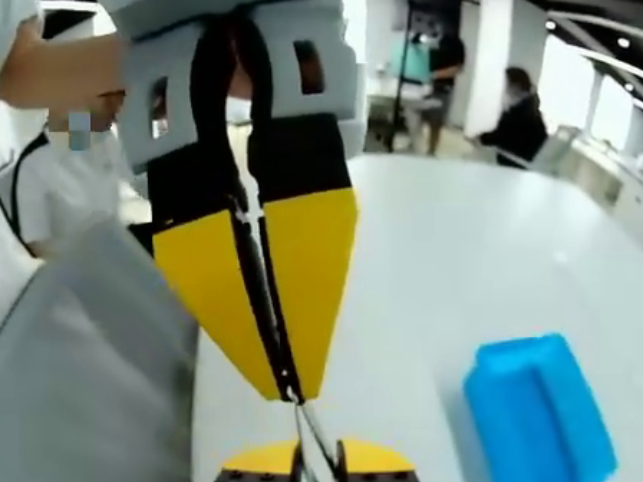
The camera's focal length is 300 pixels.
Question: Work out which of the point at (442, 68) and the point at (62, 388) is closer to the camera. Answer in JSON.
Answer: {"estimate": "point at (62, 388)"}

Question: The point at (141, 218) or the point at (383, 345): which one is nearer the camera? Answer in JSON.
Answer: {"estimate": "point at (383, 345)"}

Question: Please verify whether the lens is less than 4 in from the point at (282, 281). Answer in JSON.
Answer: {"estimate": true}

